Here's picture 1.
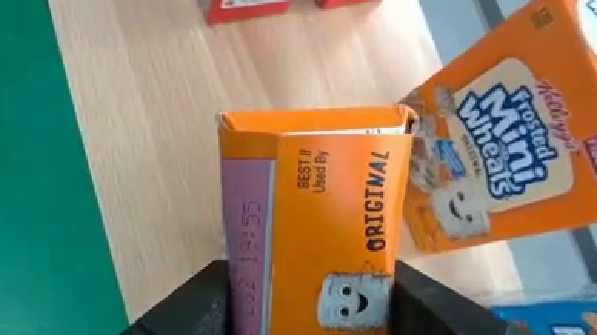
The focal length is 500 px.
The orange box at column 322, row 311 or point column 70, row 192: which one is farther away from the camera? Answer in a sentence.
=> Comparing the orange box at column 322, row 311 with point column 70, row 192, the object at greater depth is point column 70, row 192.
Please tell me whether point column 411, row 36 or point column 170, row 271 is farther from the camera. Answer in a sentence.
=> Of point column 411, row 36 and point column 170, row 271, the one farther from the camera is point column 411, row 36.
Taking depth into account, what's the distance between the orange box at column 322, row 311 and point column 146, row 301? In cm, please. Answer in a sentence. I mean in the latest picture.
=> The 3D distance between the orange box at column 322, row 311 and point column 146, row 301 comes to 13.9 cm.
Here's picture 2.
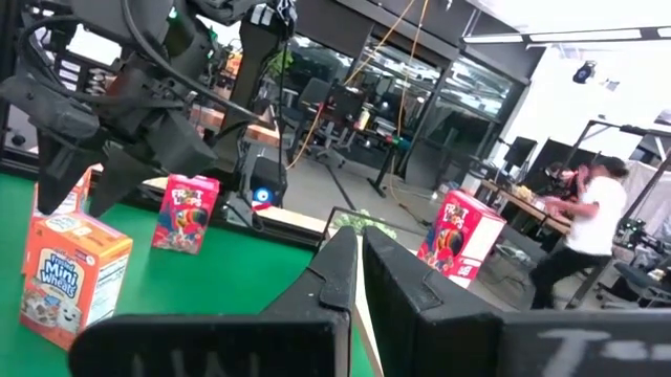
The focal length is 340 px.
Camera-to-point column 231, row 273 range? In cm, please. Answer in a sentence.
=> From where the picture was taken, point column 231, row 273 is about 55.4 cm away.
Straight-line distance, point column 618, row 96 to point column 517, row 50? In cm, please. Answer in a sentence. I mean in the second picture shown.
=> Taking depth into account, point column 618, row 96 and point column 517, row 50 are 139.1 cm apart.
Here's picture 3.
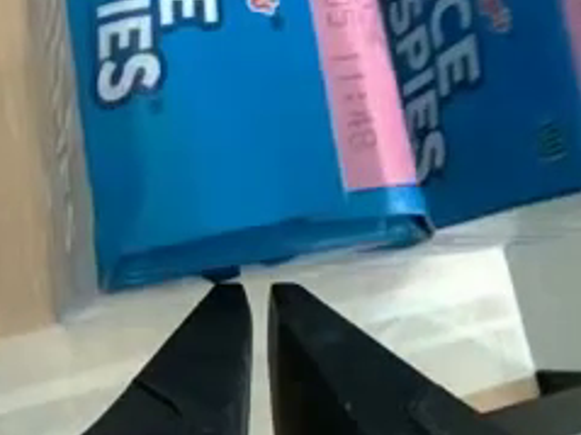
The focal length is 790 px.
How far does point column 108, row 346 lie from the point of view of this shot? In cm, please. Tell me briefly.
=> The depth of point column 108, row 346 is 20.1 cm.
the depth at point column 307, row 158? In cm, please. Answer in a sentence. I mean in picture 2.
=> From the lens, point column 307, row 158 is about 480.3 cm away.
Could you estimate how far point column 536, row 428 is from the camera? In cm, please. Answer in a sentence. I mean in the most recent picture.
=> The camera is separated from point column 536, row 428 by 22.8 cm.
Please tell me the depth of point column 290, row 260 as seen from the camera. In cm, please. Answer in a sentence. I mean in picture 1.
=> Relative to the camera, point column 290, row 260 sits at a depth of 8.8 cm.
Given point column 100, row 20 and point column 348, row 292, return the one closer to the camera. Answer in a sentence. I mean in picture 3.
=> Between point column 100, row 20 and point column 348, row 292, the one more in the foreground is point column 100, row 20.
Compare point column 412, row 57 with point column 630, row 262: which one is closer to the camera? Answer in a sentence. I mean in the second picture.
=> Comparing point column 412, row 57 with point column 630, row 262, the nearer to the camera is point column 630, row 262.
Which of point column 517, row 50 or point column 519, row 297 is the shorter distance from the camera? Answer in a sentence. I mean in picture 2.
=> Point column 517, row 50 and point column 519, row 297 differ in depth, and the closer of them is point column 519, row 297.
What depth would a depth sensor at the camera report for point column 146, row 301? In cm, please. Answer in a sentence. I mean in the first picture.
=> The estimated depth of point column 146, row 301 from the camera is 20.5 cm.
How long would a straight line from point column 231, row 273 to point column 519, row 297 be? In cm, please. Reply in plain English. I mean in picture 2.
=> Straight-line distance, point column 231, row 273 to point column 519, row 297: 322.5 cm.
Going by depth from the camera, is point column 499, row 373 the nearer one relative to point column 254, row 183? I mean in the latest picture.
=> no
